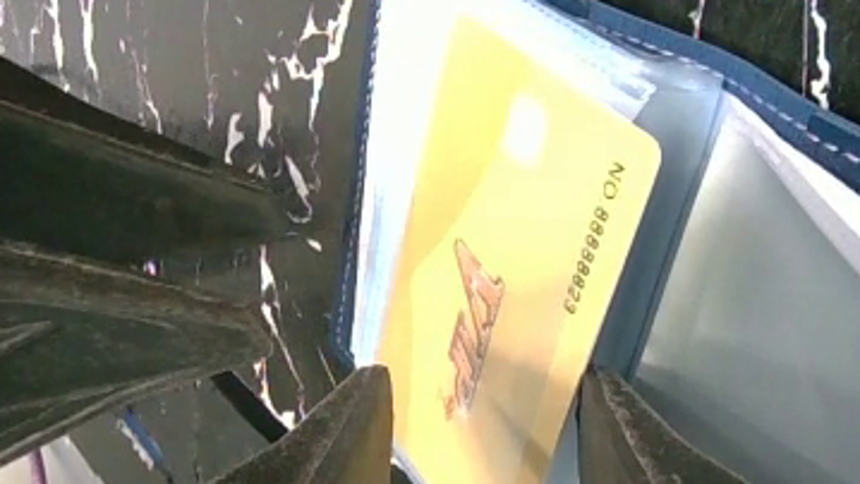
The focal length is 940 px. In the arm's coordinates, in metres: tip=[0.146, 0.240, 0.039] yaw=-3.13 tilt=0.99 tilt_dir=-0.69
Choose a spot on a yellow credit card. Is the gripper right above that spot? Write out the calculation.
Yellow credit card: pixel (535, 178)
Spot straight below the gripper: (518, 378)
Gap right in the picture ≈ 0.001 m
Gap up in the picture ≈ 0.033 m
Picture right, in the arm's axes = (cos(yaw), sin(yaw)) = (cos(-3.13), sin(-3.13)) = (-1.000, -0.012)
Picture up, in the arm's axes = (-sin(yaw), cos(yaw)) = (0.012, -1.000)
Move = gap right * picture right + gap up * picture up = 0.001 * (-1.000, -0.012) + 0.033 * (0.012, -1.000) = (-0.001, -0.033) m
Goal = tip + move = (0.146, 0.240) + (-0.001, -0.033) = (0.145, 0.207) m
Length of the move = sqrt((-0.001)^2 + (-0.033)^2) = 0.033 m
Lined up (within 0.02 m)? 0.033 >= 0.02, so no
